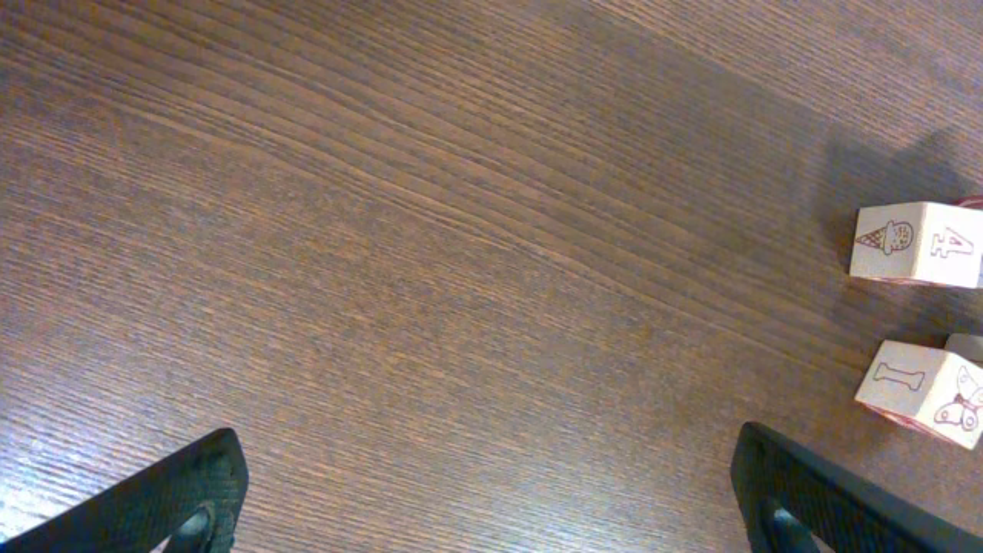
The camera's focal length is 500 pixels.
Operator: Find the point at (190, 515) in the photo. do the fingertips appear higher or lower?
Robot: higher
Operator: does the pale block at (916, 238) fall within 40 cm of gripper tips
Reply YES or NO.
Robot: YES
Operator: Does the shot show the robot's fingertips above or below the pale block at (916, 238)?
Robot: below
